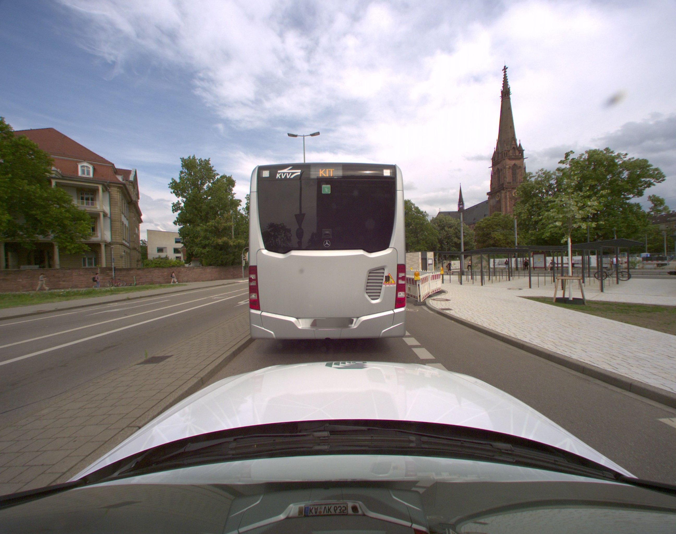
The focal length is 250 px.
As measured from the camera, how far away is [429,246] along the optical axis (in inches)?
2944

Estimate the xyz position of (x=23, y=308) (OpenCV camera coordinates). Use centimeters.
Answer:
(-1654, 220, 1313)

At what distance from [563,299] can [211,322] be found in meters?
12.9

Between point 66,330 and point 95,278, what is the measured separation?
26287 millimetres

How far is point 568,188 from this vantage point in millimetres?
10067

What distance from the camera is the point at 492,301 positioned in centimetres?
993

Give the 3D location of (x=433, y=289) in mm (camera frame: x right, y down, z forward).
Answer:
(4432, 1167, 12326)

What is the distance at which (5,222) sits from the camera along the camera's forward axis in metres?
22.5

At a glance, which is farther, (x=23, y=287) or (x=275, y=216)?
(x=23, y=287)

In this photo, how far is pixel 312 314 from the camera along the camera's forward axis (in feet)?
12.9

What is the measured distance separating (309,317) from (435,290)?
10.0 meters

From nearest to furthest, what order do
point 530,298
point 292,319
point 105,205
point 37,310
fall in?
point 292,319 < point 530,298 < point 37,310 < point 105,205

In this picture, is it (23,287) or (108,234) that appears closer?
(23,287)

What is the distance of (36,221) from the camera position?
94.6 ft

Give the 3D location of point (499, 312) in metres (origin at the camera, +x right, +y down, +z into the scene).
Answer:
(4.69, 1.39, 7.54)

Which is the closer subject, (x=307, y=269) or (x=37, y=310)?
(x=307, y=269)

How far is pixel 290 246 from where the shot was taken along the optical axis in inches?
156

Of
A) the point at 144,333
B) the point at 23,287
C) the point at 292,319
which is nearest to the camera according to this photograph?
the point at 292,319

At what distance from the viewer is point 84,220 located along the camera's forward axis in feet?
98.2

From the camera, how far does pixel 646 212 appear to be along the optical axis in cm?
4119

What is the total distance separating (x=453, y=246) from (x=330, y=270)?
77378 millimetres

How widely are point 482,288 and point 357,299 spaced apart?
14.3m

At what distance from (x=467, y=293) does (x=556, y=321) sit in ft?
22.1
